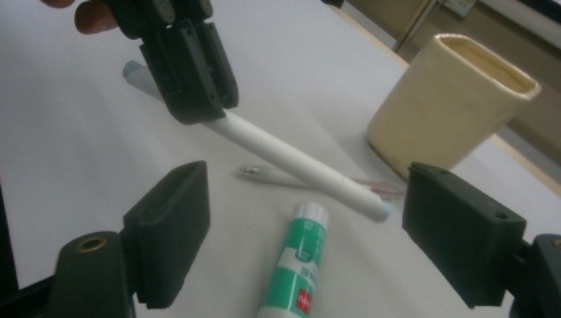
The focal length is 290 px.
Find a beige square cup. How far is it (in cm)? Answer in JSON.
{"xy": [461, 92], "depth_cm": 21.0}
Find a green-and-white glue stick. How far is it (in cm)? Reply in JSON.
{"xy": [287, 301], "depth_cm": 14.0}
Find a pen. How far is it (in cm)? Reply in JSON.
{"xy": [262, 174], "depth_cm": 21.1}
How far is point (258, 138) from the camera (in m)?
0.141
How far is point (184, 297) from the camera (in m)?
0.149
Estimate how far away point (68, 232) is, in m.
0.151
